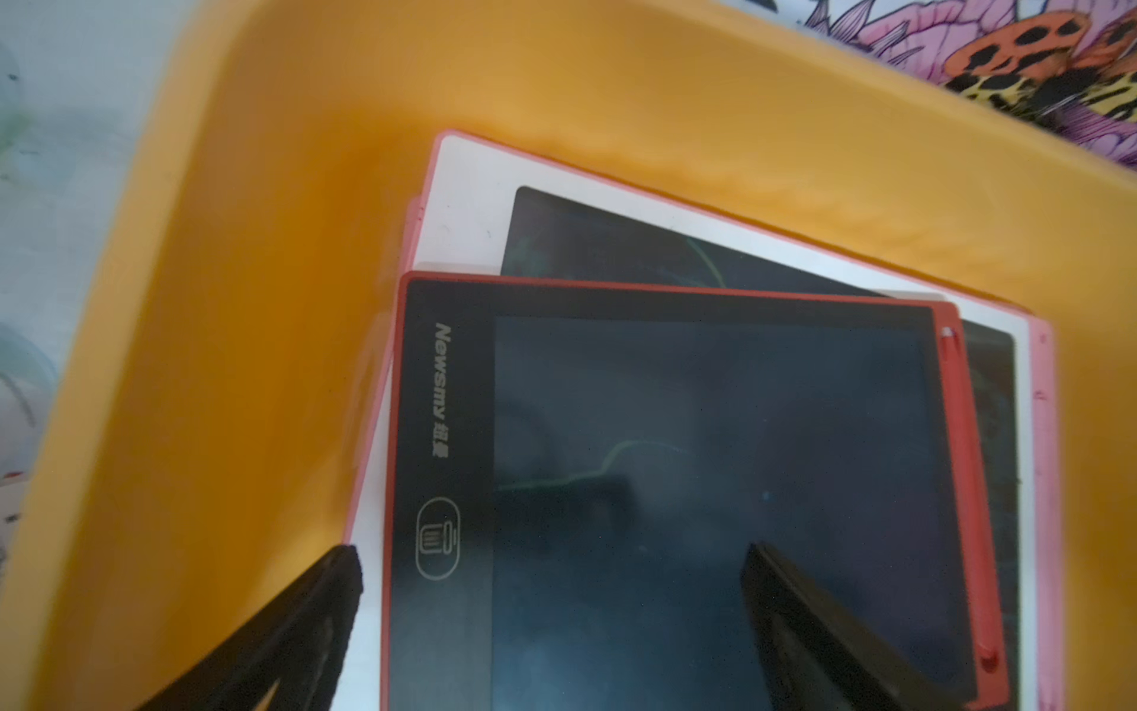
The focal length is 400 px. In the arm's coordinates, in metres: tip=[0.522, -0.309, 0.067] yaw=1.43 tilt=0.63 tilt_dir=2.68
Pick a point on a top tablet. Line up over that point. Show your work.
Top tablet: at (706, 493)
Spot straight below the gripper: (536, 531)
Error right in the picture ≈ 0.062 m
Error up in the picture ≈ 0.007 m
Picture right, in the arm's axes = (cos(yaw), sin(yaw)) = (cos(1.43), sin(1.43)) = (0.140, 0.990)
Picture up, in the arm's axes = (-sin(yaw), cos(yaw)) = (-0.990, 0.140)
Move = error right × picture right + error up × picture up = 0.062 × (0.140, 0.990) + 0.007 × (-0.990, 0.140) = (0.002, 0.062) m
Target = tip + move = (0.522, -0.309) + (0.002, 0.062) = (0.524, -0.247) m
Distance to move = √(0.002² + 0.062²) = 0.062 m
Lined up to begin with (within 0.02 m)? 0.062 ≥ 0.02, so no
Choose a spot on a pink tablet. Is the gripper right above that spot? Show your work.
Pink tablet: at (468, 202)
Spot straight below the gripper: (536, 531)
Error right in the picture ≈ -0.022 m
Error up in the picture ≈ 0.099 m
Picture right, in the arm's axes = (cos(yaw), sin(yaw)) = (cos(1.43), sin(1.43)) = (0.140, 0.990)
Picture up, in the arm's axes = (-sin(yaw), cos(yaw)) = (-0.990, 0.140)
Move = error right × picture right + error up × picture up = -0.022 × (0.140, 0.990) + 0.099 × (-0.990, 0.140) = (-0.101, -0.008) m
Target = tip + move = (0.522, -0.309) + (-0.101, -0.008) = (0.421, -0.317) m
Distance to move = √((-0.101)² + (-0.008)²) = 0.101 m
Lined up (within 0.02 m)? 0.101 ≥ 0.02, so no
